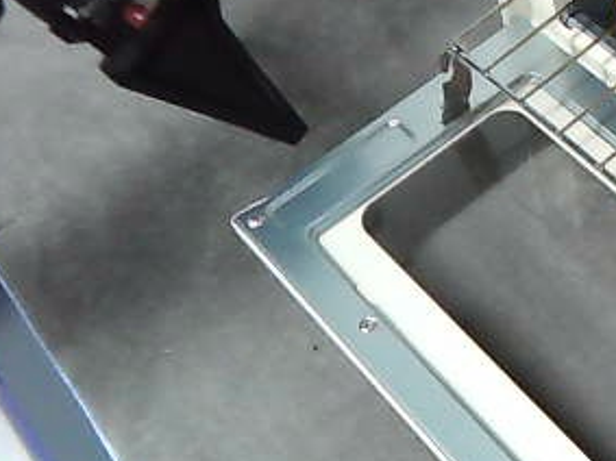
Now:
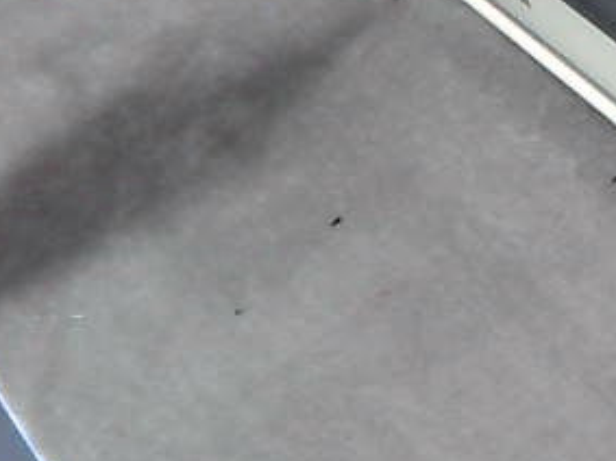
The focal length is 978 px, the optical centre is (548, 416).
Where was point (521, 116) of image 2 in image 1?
[582, 166]
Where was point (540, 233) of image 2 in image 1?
[599, 276]
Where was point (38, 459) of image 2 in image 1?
out of view
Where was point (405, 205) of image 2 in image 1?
[472, 249]
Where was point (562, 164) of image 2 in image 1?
out of view
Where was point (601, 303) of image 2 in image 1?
out of view
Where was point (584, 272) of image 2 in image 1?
out of view
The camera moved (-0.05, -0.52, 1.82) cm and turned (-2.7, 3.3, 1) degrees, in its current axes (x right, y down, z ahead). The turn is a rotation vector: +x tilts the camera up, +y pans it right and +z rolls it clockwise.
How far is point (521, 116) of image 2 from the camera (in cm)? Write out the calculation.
Match in image 1: (582, 166)
Lens distortion: small
With the camera's turn undone = (582, 166) rotated by (2.7, -3.3, -1) degrees = (521, 116)
Disparity in x = 521 - 521 = 0 px, too small to triangulate
Estimated depth ≈ 44.0 cm
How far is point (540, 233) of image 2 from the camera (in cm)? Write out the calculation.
Match in image 1: (599, 276)
Lens distortion: small
With the camera's turn undone = (599, 276) rotated by (2.7, -3.3, -1) degrees = (540, 228)
Disparity in y = 228 - 233 = -5 px, too small to triangulate
Estimated depth ≈ 41.7 cm
